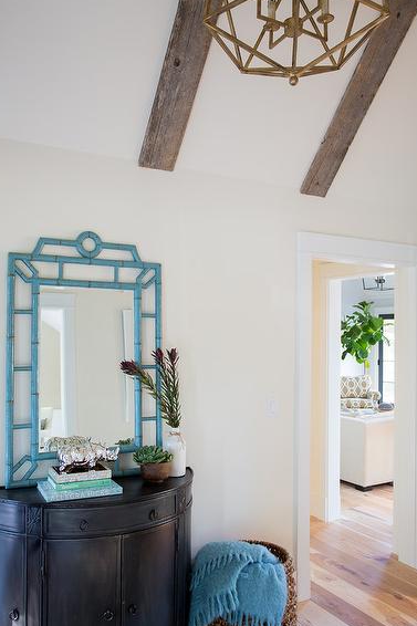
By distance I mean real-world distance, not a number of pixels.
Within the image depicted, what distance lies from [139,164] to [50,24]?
75 cm

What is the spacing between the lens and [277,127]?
312cm

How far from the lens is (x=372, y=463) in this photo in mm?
5561

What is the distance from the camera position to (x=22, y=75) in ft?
8.25

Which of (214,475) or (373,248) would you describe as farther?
(373,248)

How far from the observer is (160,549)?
98.1 inches

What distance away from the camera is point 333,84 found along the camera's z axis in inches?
120

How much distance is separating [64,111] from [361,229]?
1.95 meters

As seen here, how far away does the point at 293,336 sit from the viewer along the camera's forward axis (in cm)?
337

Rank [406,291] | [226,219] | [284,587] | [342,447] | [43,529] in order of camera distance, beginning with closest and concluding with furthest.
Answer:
[43,529] → [284,587] → [226,219] → [406,291] → [342,447]

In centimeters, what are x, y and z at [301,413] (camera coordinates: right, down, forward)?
(55, 59, 336)

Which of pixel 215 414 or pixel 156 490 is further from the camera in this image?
pixel 215 414

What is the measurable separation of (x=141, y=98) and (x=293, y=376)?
173cm

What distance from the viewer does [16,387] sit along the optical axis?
2599 mm

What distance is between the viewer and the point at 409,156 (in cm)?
371

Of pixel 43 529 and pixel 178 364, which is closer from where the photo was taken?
pixel 43 529

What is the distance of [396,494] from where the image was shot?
3.98 metres

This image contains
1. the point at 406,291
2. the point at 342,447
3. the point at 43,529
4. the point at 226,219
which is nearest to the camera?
the point at 43,529

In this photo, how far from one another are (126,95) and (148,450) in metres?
1.68

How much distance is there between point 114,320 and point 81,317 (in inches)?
6.6

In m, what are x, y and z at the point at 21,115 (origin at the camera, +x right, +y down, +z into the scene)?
(-0.85, -0.89, 2.62)

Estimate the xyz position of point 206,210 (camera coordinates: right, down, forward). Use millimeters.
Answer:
(-12, -556, 3130)

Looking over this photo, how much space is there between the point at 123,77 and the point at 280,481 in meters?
2.30
